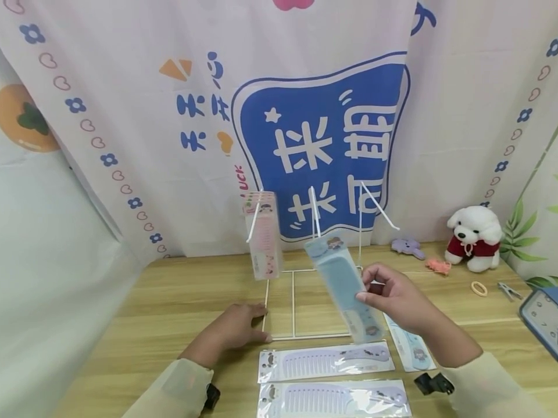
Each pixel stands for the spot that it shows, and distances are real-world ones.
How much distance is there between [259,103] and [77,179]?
455 mm

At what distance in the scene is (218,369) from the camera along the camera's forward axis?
54.5cm

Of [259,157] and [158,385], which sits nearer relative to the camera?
[158,385]

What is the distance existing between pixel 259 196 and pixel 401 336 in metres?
0.44

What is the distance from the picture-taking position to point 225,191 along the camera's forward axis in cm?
69.7

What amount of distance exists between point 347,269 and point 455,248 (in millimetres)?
470

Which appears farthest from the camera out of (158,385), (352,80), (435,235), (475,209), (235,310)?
(435,235)

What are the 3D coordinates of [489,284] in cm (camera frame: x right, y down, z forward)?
(51.5, 20.6, 63.9)

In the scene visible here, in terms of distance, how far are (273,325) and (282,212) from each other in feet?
0.96

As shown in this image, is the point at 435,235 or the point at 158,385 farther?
the point at 435,235

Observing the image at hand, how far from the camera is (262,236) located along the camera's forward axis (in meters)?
0.63

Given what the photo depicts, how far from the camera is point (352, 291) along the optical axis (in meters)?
0.45

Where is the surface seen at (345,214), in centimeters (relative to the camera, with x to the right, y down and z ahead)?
(18.4, 1.6, 75.7)

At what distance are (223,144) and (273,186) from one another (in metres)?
0.15

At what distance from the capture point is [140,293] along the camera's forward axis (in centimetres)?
73.8

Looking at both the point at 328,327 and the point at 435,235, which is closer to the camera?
the point at 328,327

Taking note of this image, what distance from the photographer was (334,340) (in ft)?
1.86

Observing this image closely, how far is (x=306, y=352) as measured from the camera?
557 millimetres

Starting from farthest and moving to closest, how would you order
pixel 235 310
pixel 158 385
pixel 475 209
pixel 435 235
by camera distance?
pixel 435 235 → pixel 475 209 → pixel 235 310 → pixel 158 385

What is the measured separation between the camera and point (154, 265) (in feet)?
2.77

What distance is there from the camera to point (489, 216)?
613mm

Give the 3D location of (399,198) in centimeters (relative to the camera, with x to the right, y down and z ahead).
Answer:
(32.1, -3.2, 71.7)

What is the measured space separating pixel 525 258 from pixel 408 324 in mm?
492
